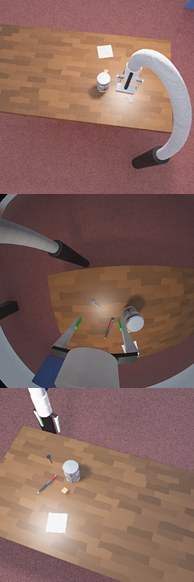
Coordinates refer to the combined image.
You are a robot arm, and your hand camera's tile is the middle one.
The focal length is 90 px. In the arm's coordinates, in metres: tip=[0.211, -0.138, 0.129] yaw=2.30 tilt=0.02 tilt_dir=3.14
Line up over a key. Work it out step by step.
Key: pixel (93, 303)
Spot straight below the gripper: (103, 295)
Error right in the picture ≈ -0.044 m
Error up in the picture ≈ -0.037 m
Picture right, in the arm's axes = (cos(yaw), sin(yaw)) = (cos(2.30), sin(2.30)) = (-0.666, 0.746)
Picture up, in the arm's axes = (-sin(yaw), cos(yaw)) = (-0.746, -0.666)
Move = error right × picture right + error up × picture up = -0.044 × (-0.666, 0.746) + (-0.037) × (-0.746, -0.666) = (0.057, -0.008) m
Target = tip + move = (0.211, -0.138) + (0.057, -0.008) = (0.268, -0.146) m
Distance to move = √(0.057² + (-0.008)²) = 0.058 m
Lined up before the move (within 0.02 m)? 0.058 ≥ 0.02, so no
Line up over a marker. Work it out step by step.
Marker: pixel (109, 327)
Spot straight below the gripper: (103, 295)
Error right in the picture ≈ 0.029 m
Error up in the picture ≈ -0.161 m
Picture right, in the arm's axes = (cos(yaw), sin(yaw)) = (cos(2.30), sin(2.30)) = (-0.666, 0.746)
Picture up, in the arm's axes = (-sin(yaw), cos(yaw)) = (-0.746, -0.666)
Move = error right × picture right + error up × picture up = 0.029 × (-0.666, 0.746) + (-0.161) × (-0.746, -0.666) = (0.101, 0.129) m
Target = tip + move = (0.211, -0.138) + (0.101, 0.129) = (0.312, -0.009) m
Distance to move = √(0.101² + 0.129²) = 0.164 m
Lined up before the move (within 0.02 m)? 0.164 ≥ 0.02, so no
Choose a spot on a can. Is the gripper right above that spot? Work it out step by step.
Can: pixel (132, 319)
Spot straight below the gripper: (103, 295)
Error right in the picture ≈ 0.109 m
Error up in the picture ≈ -0.063 m
Picture right, in the arm's axes = (cos(yaw), sin(yaw)) = (cos(2.30), sin(2.30)) = (-0.666, 0.746)
Picture up, in the arm's axes = (-sin(yaw), cos(yaw)) = (-0.746, -0.666)
Move = error right × picture right + error up × picture up = 0.109 × (-0.666, 0.746) + (-0.063) × (-0.746, -0.666) = (-0.026, 0.123) m
Target = tip + move = (0.211, -0.138) + (-0.026, 0.123) = (0.185, -0.015) m
Distance to move = √((-0.026)² + 0.123²) = 0.126 m
Lined up (within 0.02 m)? 0.126 ≥ 0.02, so no
